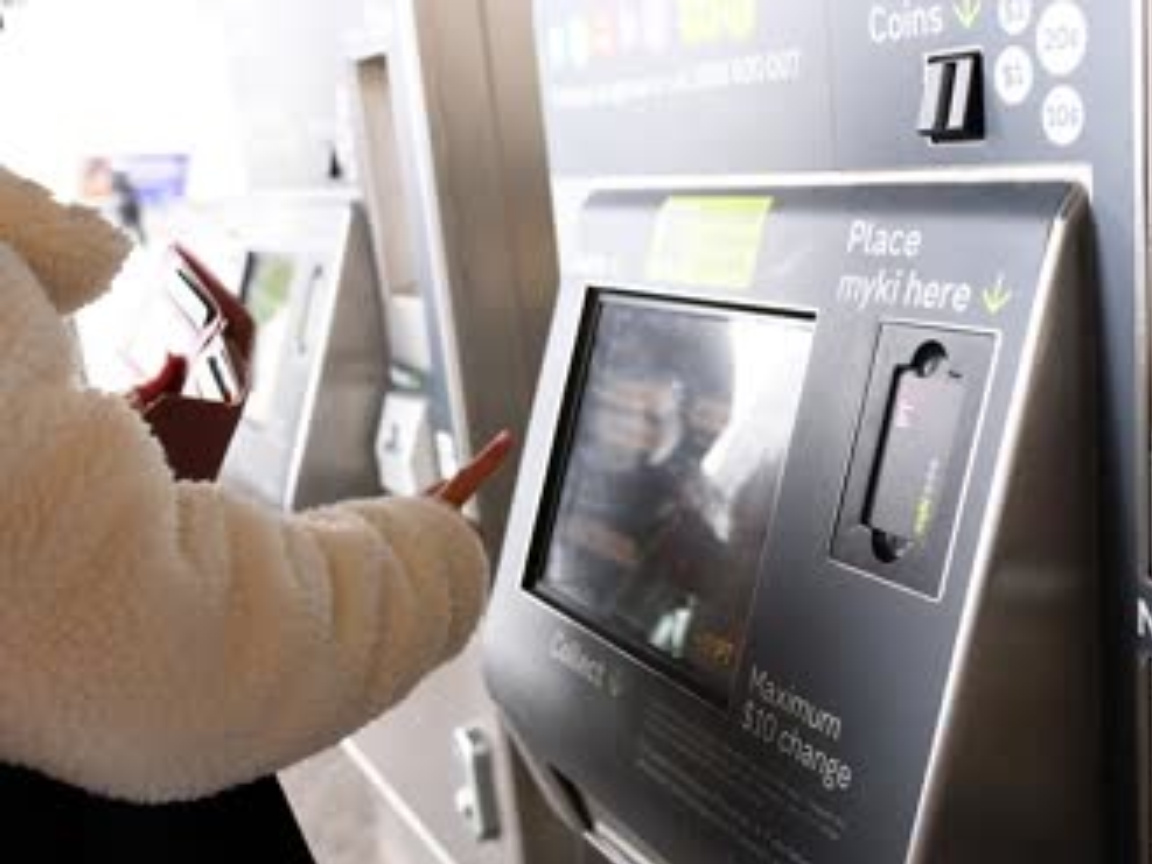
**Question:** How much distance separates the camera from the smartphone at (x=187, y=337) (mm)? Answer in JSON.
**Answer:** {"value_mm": 1857}

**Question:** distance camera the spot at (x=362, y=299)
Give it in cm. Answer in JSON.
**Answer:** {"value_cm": 276.9}

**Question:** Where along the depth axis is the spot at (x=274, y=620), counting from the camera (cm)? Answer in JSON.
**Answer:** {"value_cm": 149.1}

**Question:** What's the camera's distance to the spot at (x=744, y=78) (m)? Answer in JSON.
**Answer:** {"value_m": 1.723}

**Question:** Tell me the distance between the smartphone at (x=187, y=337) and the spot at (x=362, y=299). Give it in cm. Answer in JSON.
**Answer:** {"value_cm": 91.8}

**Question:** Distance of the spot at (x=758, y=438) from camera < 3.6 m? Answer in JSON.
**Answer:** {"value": true}

